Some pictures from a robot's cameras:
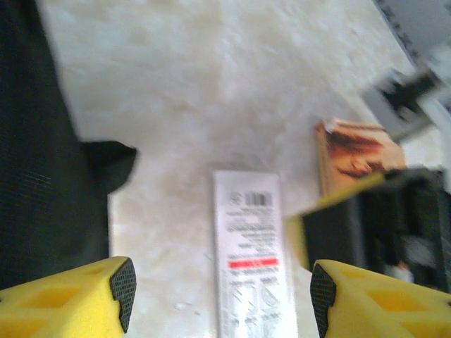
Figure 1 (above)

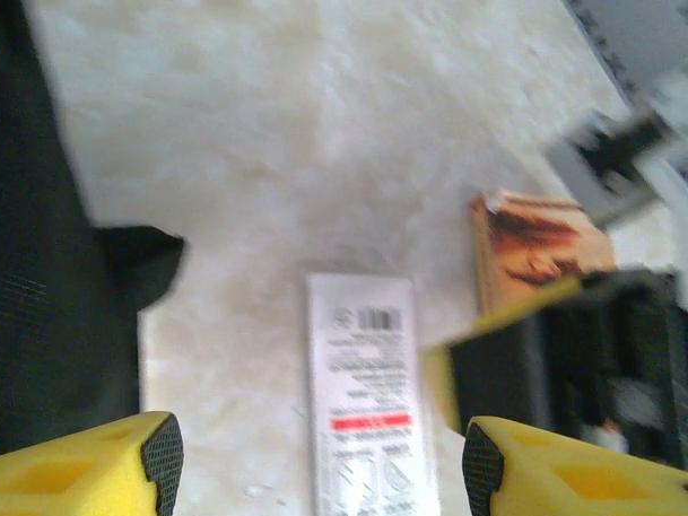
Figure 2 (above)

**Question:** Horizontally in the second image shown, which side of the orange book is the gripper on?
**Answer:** left

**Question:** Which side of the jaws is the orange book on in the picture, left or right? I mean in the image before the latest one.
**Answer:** right

